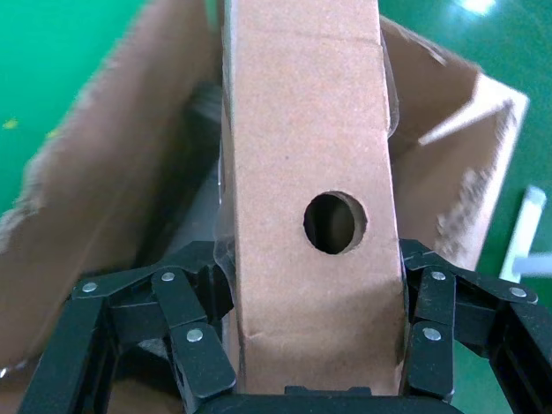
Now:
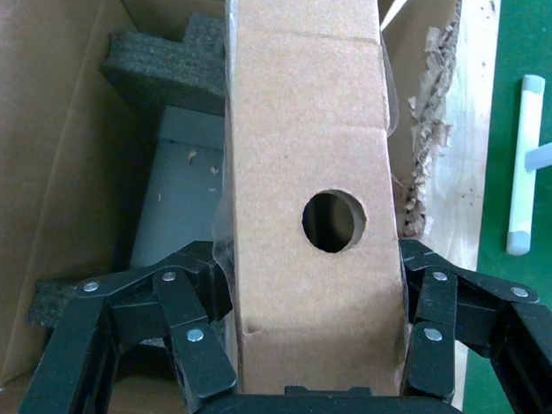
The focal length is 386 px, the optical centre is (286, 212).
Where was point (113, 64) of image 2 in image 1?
[193, 108]
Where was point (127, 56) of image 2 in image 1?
[206, 103]
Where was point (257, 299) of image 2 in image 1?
moved
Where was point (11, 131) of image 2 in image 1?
[108, 153]
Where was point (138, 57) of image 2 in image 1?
[215, 108]
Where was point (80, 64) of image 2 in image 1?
[169, 105]
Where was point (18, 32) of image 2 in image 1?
[140, 79]
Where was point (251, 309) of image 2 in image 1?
moved
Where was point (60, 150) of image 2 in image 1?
[132, 171]
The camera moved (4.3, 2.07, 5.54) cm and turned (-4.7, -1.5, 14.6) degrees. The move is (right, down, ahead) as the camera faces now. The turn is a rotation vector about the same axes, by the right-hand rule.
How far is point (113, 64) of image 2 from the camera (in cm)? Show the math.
Match in image 1: (193, 108)
Lens distortion: small
Corrected for the turn = (193, 108) rotated by (4.7, 1.5, -14.6) degrees = (174, 101)
Parallax in x = 174 − 113 = 61 px
Pixels from centre = 174 − 286 = -112 px
Depth = (focal length × move right − pixels from centre × move ahead) / parallax = (386 × 4.3 − (-112) × 5.54) / 61 = (1659.8 − (-620.48)) / 61 = 2280.28 / 61 = 37.4 cm
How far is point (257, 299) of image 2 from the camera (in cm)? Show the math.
Match in image 1: it moved, so can't triangulate
Depth ≈ 10.7 cm
